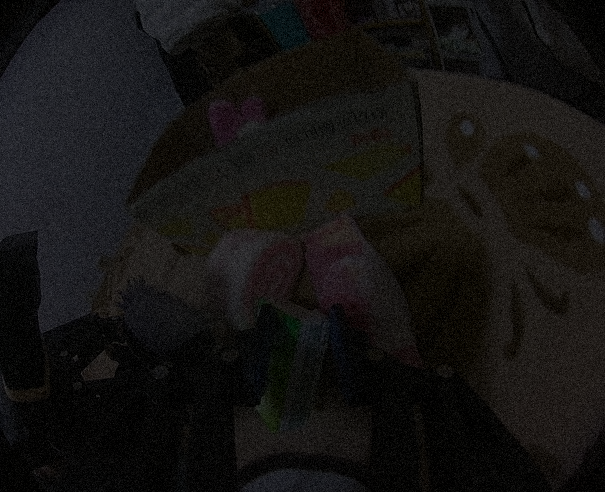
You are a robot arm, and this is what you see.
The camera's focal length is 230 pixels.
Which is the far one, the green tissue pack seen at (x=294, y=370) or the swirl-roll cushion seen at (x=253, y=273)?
swirl-roll cushion
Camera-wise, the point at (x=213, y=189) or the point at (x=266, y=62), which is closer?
point at (x=213, y=189)
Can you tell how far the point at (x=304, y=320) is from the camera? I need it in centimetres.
10.3
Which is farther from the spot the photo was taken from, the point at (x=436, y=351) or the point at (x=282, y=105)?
point at (x=282, y=105)
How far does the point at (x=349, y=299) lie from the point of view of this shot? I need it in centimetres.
14.4
